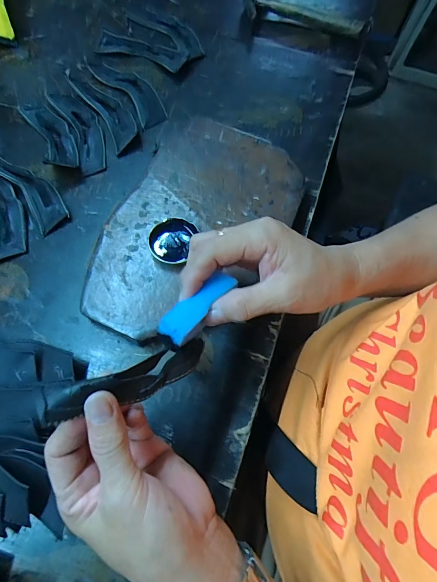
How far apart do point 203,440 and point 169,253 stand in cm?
17.2

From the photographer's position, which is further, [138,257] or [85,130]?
[85,130]

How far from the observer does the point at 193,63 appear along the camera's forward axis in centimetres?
47.0

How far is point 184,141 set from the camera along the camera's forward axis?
397mm

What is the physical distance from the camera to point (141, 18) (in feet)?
1.72

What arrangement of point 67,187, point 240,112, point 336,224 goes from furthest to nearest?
point 336,224
point 240,112
point 67,187

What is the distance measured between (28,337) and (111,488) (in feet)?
0.63

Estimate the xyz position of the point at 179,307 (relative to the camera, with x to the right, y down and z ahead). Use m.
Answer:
(-0.027, 0.011, 0.229)

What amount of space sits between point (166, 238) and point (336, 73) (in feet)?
1.14

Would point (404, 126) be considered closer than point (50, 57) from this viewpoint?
No

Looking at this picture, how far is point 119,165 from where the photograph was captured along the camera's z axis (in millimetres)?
401

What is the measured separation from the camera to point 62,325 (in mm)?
319

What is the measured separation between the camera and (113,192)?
1.266 ft

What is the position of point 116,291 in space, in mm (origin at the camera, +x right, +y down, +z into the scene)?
(-95, 1, 312)

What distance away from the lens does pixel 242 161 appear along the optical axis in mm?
377

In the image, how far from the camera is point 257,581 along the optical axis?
20.2cm

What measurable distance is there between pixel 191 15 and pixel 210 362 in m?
0.54

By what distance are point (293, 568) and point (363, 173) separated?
1.37 m

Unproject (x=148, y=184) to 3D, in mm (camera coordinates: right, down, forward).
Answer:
(-77, -117, 368)

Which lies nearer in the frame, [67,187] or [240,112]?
[67,187]

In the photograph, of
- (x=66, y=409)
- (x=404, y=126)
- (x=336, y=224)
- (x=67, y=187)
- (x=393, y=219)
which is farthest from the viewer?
(x=404, y=126)

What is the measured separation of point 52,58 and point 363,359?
57.9 cm

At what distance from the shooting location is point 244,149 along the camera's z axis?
384 mm
